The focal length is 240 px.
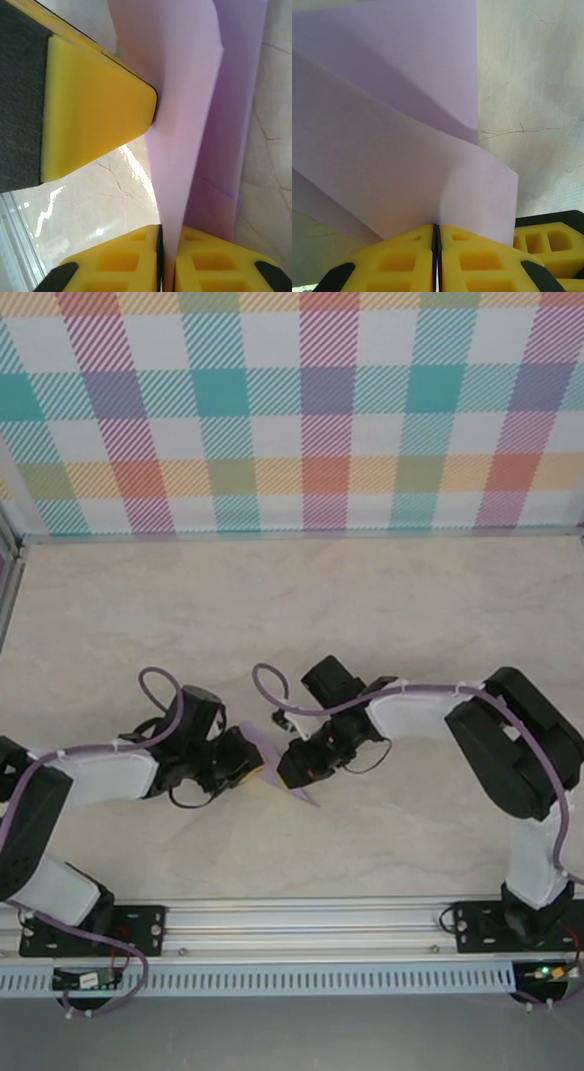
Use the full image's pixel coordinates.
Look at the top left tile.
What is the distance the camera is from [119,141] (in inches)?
2.88

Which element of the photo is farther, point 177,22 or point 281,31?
point 177,22

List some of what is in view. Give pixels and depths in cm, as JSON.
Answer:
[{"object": "paper", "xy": [182, 91], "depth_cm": 8.1}]

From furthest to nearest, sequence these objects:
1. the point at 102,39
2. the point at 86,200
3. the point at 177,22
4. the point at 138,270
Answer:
1. the point at 86,200
2. the point at 102,39
3. the point at 177,22
4. the point at 138,270

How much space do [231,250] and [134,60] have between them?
79mm

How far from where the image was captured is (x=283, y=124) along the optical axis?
0.06 meters

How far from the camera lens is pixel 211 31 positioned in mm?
72

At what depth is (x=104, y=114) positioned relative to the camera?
2.53 inches

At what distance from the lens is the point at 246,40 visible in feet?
0.22

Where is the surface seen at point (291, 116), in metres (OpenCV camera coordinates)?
(0.039, -0.008, 0.062)

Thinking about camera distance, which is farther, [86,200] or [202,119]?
[86,200]

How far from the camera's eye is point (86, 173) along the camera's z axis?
5.62 inches

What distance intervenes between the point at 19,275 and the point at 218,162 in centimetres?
29.9

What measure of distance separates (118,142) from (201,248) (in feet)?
0.13

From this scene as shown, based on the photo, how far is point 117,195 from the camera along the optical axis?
0.408ft

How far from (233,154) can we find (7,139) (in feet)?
0.20

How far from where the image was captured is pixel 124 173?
11.7cm

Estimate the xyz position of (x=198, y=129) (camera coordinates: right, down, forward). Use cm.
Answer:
(1.7, -0.6, 7.9)
